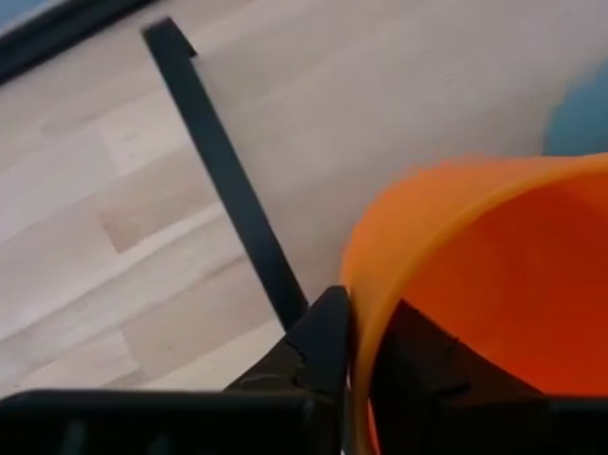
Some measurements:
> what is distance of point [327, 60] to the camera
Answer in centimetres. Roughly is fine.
17
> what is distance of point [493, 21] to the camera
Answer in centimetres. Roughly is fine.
17
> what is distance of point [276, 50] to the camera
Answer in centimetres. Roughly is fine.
17
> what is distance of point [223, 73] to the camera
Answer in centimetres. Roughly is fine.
17
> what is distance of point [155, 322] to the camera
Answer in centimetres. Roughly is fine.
32
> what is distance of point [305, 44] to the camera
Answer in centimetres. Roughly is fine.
17
